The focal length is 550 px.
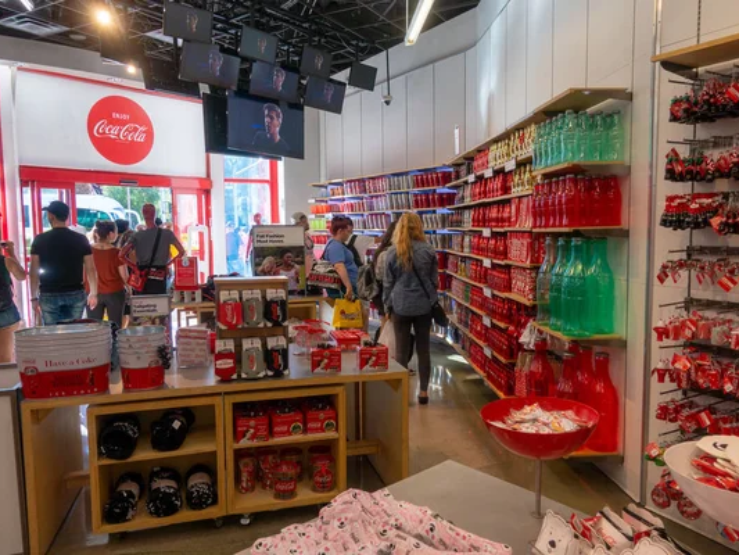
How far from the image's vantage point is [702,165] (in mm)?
2518

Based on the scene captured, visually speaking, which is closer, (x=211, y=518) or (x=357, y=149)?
(x=211, y=518)

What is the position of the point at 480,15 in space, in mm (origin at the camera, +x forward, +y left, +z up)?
(6960, -1405, 3310)

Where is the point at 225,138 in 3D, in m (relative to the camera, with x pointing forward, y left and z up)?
(8.69, 2.27, 2.19)

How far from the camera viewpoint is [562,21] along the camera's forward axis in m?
4.18

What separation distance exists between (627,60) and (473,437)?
9.39ft

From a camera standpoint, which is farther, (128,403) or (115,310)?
(115,310)

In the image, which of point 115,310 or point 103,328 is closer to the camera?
point 103,328

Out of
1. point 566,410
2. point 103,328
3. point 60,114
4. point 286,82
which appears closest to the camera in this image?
point 566,410

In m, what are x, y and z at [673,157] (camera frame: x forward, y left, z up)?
(2.66, -1.47, 0.58)

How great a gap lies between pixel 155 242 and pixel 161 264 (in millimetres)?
258

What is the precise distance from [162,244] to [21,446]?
364 cm

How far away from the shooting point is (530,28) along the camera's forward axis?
488 cm

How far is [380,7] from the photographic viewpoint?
9.76 meters

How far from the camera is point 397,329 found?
4978 millimetres

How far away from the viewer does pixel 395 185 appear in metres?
8.49

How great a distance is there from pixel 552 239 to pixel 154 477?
2.94 meters

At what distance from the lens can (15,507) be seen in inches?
105

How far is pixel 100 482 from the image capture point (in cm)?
284

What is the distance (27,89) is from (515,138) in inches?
345

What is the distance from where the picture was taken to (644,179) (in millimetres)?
3113

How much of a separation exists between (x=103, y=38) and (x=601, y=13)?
6.92 meters

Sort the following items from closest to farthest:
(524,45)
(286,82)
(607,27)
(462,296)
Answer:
1. (607,27)
2. (524,45)
3. (462,296)
4. (286,82)
